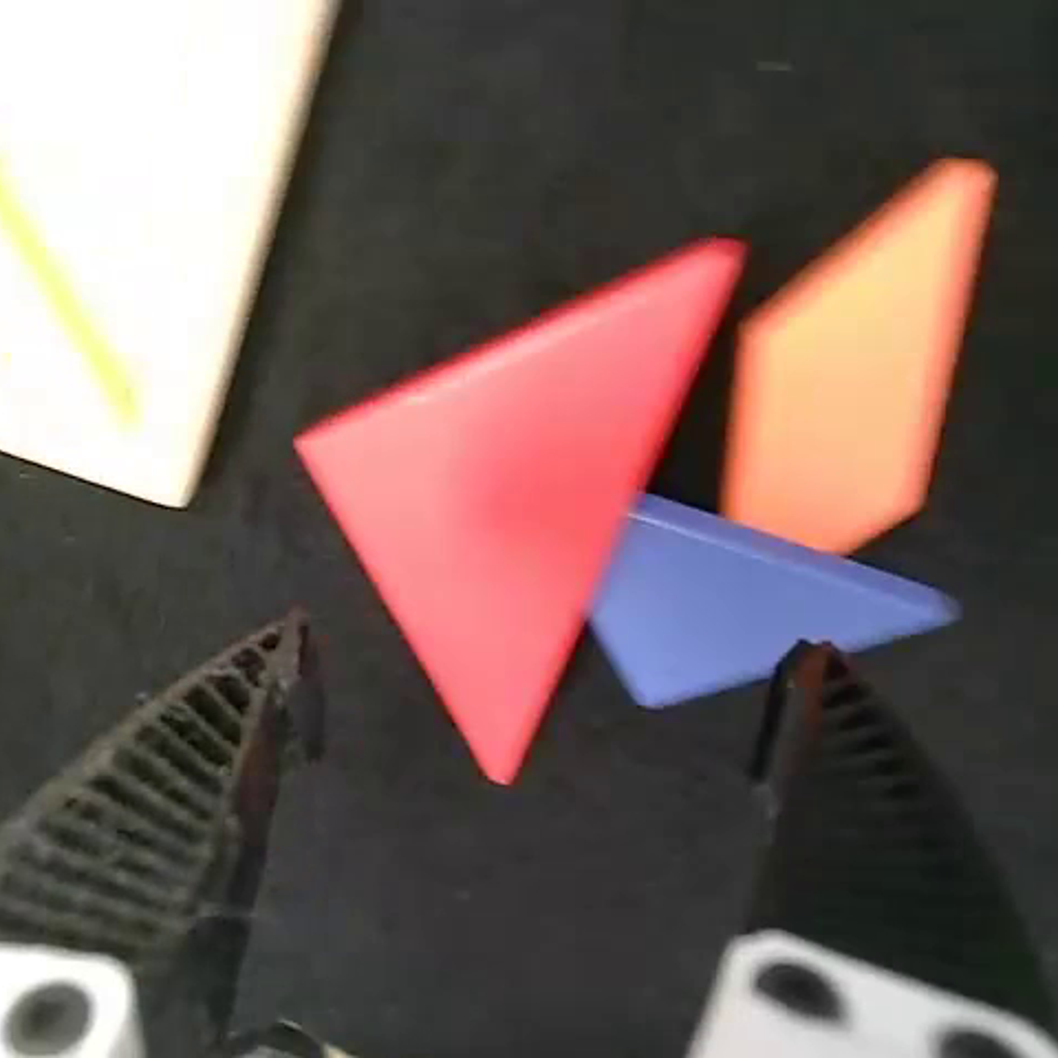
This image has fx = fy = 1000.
1. Does a 1.4 cm opening suffice to grasp the orange parallelogram across its width?
No.
2. How far is the orange parallelogram at 851,364 located from the violet-blue triangle at 752,616?
Roughly 4.1 cm.
3. how big is the orange parallelogram lengthwise
5.1 cm, roughly.
